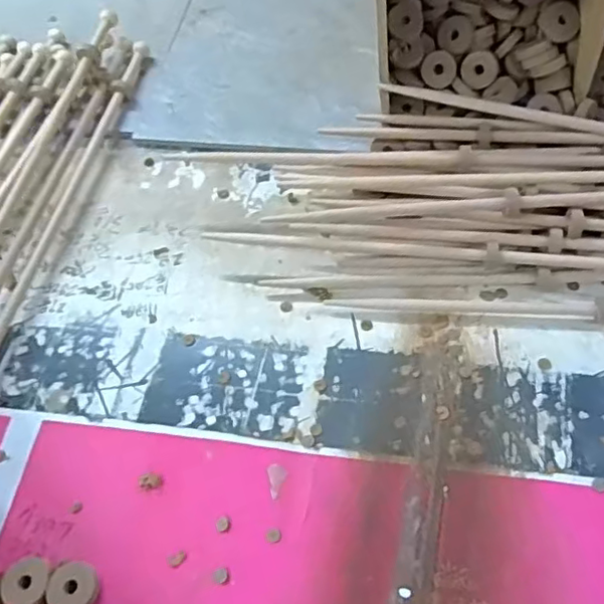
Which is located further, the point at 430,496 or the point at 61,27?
the point at 61,27

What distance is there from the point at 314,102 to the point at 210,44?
0.541 ft

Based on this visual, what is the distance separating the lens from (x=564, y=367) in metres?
0.49

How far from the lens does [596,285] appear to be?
51.9 cm

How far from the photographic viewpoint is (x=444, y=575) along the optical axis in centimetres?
42.3

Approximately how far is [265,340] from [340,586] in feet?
0.70

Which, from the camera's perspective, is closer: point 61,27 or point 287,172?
point 287,172

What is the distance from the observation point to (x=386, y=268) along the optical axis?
0.56 metres

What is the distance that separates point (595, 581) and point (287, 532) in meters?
0.22

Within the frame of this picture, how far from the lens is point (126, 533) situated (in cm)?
47.4

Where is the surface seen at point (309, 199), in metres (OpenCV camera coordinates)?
(0.010, -0.102, 0.613)

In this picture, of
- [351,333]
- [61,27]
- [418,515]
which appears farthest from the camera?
[61,27]

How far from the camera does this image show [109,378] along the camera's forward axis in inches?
21.73

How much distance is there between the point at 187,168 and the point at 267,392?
27.5 cm

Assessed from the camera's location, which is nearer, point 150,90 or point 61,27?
point 150,90

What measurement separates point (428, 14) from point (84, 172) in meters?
0.39

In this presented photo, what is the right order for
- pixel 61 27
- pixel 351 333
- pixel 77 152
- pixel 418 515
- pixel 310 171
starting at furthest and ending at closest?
1. pixel 61 27
2. pixel 77 152
3. pixel 310 171
4. pixel 351 333
5. pixel 418 515

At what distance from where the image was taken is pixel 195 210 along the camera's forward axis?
0.64m

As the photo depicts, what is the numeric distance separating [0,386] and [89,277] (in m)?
0.12

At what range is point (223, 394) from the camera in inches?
20.82

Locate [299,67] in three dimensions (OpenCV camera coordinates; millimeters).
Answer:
(1, -266, 702)

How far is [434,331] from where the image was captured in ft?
1.72

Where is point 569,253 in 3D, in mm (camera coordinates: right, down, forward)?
(233, -42, 509)
